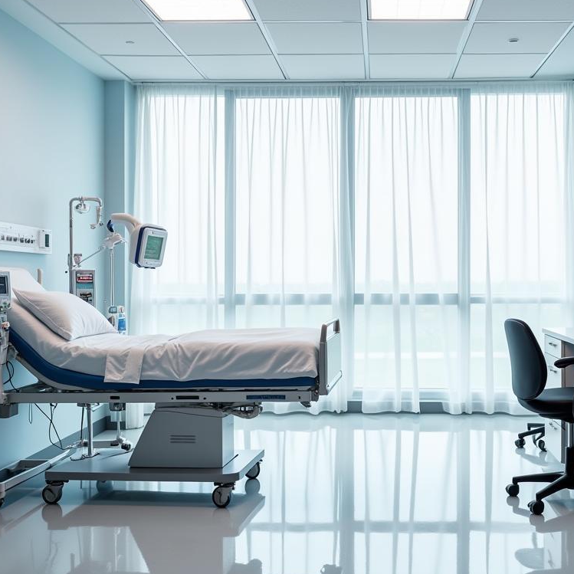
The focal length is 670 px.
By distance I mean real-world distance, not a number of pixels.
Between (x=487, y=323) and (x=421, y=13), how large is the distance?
2551 mm

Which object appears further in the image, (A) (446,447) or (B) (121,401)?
(A) (446,447)

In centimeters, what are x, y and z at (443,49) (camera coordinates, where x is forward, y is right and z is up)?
(482, 113, 171)

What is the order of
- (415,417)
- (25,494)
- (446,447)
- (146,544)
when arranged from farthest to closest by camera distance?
1. (415,417)
2. (446,447)
3. (25,494)
4. (146,544)

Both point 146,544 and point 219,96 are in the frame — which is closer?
point 146,544

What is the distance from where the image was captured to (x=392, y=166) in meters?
5.71

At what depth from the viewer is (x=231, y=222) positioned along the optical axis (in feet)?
19.1

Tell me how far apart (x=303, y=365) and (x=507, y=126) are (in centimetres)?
331

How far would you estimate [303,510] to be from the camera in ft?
11.5

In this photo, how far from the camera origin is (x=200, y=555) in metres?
2.95

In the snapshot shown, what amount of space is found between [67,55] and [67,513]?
3272 mm

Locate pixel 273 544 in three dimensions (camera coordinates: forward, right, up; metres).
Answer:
(3.05, -0.06, -1.18)

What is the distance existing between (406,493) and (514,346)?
1.03m

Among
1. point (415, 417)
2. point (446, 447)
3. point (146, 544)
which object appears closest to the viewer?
point (146, 544)

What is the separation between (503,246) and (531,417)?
146 cm

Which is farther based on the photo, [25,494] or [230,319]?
[230,319]

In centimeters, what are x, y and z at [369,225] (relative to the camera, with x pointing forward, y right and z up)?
(573, 71, 52)

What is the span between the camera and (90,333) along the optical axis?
3996 millimetres

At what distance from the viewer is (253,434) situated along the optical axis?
5.16 m

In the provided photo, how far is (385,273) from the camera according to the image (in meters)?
5.72

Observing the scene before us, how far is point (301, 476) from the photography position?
4091 millimetres

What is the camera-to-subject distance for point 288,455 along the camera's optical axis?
14.9ft

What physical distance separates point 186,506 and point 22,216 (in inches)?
82.8
